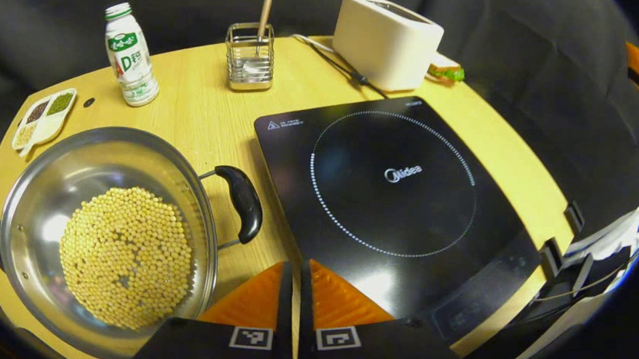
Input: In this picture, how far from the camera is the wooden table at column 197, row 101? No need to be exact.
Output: 351 millimeters
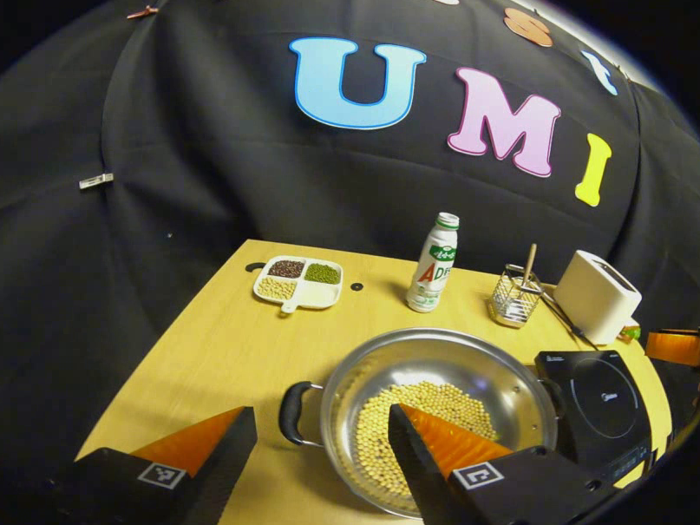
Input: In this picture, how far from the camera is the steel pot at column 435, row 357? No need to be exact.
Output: 349 millimeters
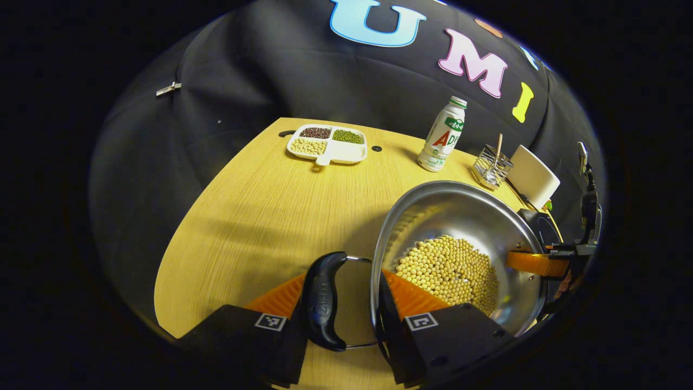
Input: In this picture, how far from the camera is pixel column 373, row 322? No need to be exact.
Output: 75 millimeters
